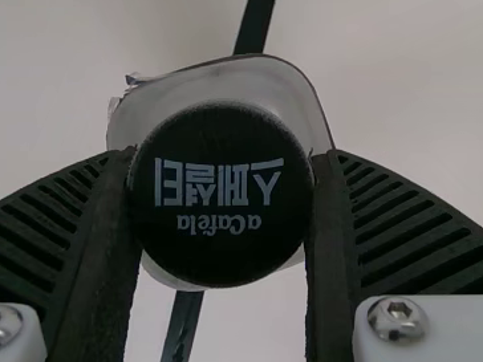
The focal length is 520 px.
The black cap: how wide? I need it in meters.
0.04 metres
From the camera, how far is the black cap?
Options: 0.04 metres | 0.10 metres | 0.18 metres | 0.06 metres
0.10 metres
